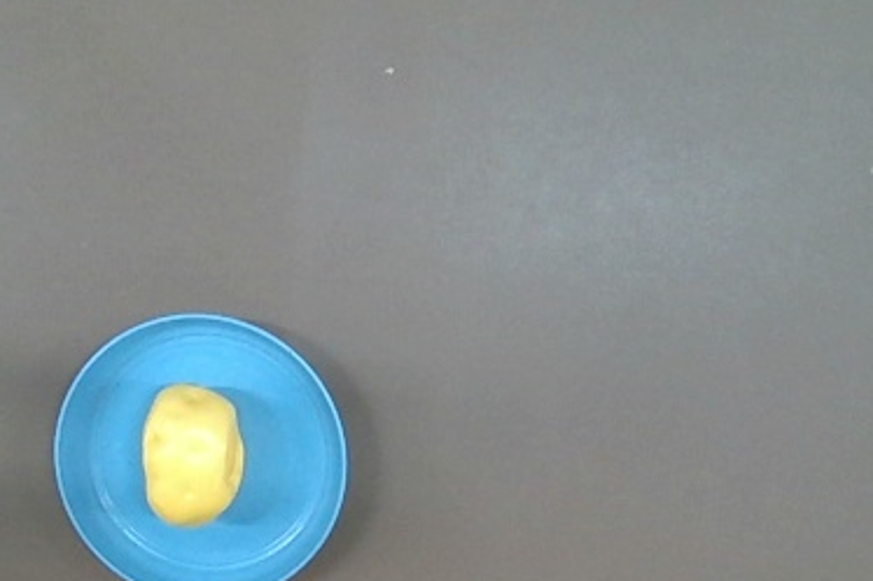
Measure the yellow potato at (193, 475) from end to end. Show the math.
Actual span ≈ 9.0 cm
Edges: (193, 386), (193, 526)
Span in the image = 526 - 386 = 140 px
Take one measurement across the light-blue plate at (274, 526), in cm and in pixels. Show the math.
Actual span ≈ 20.0 cm
Edges: (54, 459), (346, 459)
Span in the image = 346 - 54 = 292 px
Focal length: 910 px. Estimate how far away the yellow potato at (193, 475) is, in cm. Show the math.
Depth = focal length × actual span / span in the image = 910 × 9.0 / 140 = 58.5 cm
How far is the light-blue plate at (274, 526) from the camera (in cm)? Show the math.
Depth = focal length × actual span / span in the image = 910 × 20.0 / 292 = 62.3 cm
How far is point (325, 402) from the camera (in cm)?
59.7
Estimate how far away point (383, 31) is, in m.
0.572
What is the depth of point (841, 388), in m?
0.591
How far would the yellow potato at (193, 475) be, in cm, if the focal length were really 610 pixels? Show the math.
Depth = focal length × actual span / span in the image = 610 × 9.0 / 140 = 39.2 cm
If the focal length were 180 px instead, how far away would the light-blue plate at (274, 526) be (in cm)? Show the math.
Depth = focal length × actual span / span in the image = 180 × 20.0 / 292 = 12.3 cm
